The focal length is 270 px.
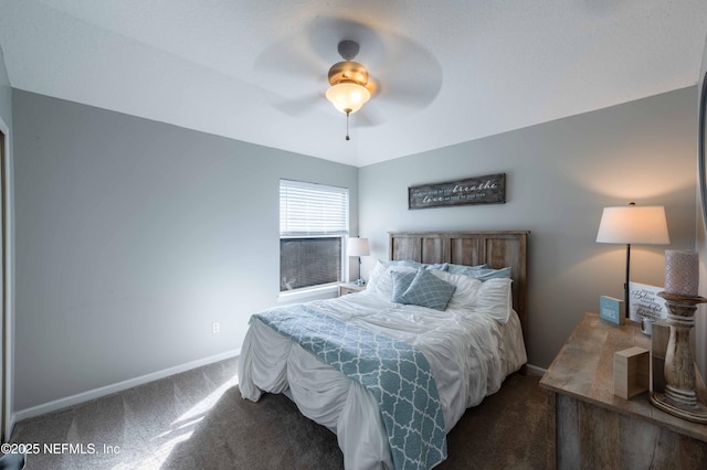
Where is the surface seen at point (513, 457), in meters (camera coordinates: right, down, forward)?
(1.00, 1.39, 1.70)

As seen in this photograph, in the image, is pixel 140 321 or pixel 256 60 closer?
pixel 256 60

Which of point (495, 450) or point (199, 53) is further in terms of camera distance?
point (199, 53)

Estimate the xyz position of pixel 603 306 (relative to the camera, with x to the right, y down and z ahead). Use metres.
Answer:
(1.87, 0.53, 2.04)

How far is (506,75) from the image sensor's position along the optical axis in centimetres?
225

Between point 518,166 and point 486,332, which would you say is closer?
point 486,332

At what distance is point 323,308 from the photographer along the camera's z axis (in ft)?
8.30

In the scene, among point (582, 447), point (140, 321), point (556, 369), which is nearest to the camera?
point (582, 447)

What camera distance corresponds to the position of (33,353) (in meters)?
2.11

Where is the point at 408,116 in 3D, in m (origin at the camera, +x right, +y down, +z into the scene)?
(0.61, -1.32, 3.03)

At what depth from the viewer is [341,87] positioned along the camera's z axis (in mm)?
1828

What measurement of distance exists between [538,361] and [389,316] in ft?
5.38

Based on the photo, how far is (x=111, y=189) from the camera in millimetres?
2406

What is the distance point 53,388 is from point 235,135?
2.76 metres

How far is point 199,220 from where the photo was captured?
115 inches

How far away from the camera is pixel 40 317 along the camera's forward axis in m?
2.13

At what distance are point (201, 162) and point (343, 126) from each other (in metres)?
1.70

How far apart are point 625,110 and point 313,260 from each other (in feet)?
12.0

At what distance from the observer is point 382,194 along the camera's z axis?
412 centimetres

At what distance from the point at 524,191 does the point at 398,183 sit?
160 centimetres

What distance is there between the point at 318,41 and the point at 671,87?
2.63 metres

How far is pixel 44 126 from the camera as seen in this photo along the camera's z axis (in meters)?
2.14

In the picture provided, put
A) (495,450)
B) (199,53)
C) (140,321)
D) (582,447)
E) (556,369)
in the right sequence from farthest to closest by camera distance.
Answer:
1. (140,321)
2. (199,53)
3. (495,450)
4. (556,369)
5. (582,447)
